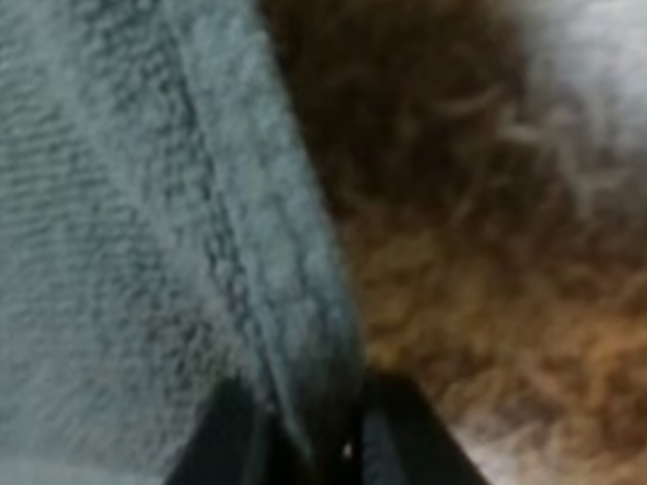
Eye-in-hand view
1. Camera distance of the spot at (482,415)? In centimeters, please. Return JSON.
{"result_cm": 15.9}
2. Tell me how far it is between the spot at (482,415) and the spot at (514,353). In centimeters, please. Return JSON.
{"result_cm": 1.1}
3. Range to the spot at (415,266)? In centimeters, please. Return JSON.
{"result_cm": 15.9}
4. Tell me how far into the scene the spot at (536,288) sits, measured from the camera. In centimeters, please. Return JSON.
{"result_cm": 15.2}
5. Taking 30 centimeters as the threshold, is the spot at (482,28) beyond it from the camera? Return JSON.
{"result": false}
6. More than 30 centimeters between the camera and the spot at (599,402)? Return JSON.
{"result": false}
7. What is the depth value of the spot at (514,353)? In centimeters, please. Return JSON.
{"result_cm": 15.5}
